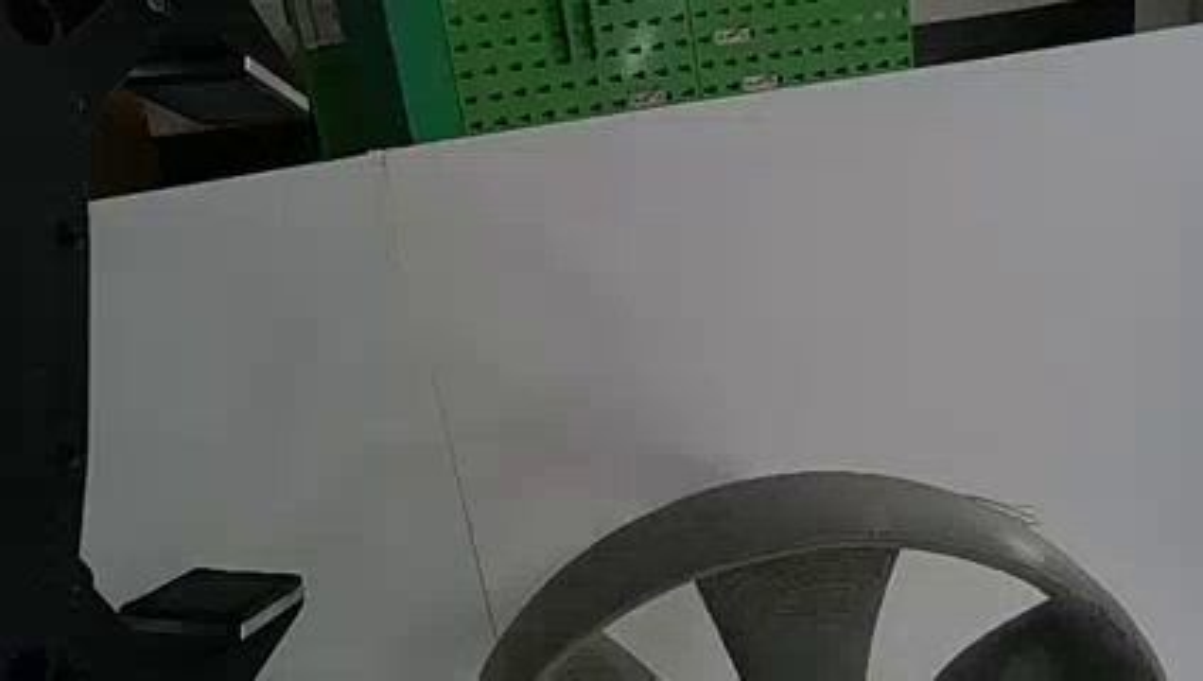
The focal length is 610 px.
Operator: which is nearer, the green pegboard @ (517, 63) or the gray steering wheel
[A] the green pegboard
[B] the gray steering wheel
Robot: B
